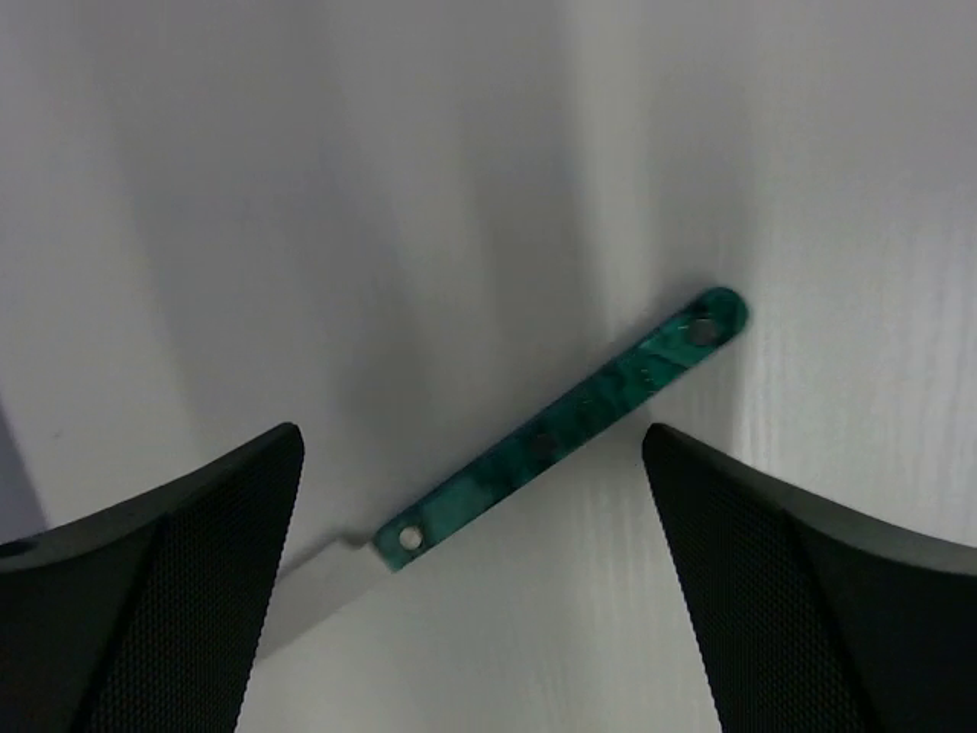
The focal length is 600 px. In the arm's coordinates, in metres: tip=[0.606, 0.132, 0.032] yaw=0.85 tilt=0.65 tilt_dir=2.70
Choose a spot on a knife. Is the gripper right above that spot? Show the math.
Knife: pixel (611, 382)
Spot straight below the gripper: (485, 428)
Offset right in the picture ~ 0.032 m
Offset up in the picture ~ 0.015 m
Picture right, in the arm's axes = (cos(yaw), sin(yaw)) = (cos(0.85), sin(0.85)) = (0.660, 0.751)
Picture up, in the arm's axes = (-sin(yaw), cos(yaw)) = (-0.751, 0.660)
Move = offset right * picture right + offset up * picture up = 0.032 * (0.660, 0.751) + 0.015 * (-0.751, 0.660) = (0.010, 0.034) m
Goal = tip + move = (0.606, 0.132) + (0.010, 0.034) = (0.616, 0.166) m
Distance to move = sqrt(0.010**2 + 0.034**2) = 0.035 m
Lined up (within 0.02 m)? 0.035 >= 0.02, so no
